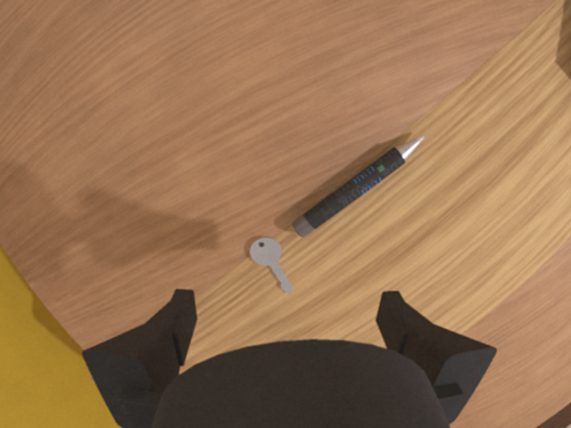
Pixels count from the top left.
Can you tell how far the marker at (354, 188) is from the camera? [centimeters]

roughly 19.1 centimeters

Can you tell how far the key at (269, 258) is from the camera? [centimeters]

roughly 21.5 centimeters

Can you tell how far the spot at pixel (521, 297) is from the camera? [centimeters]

roughly 25.5 centimeters

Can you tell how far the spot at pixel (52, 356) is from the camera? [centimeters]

roughly 38.5 centimeters

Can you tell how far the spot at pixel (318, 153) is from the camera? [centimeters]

roughly 19.4 centimeters

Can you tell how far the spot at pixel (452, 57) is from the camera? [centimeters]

roughly 17.4 centimeters

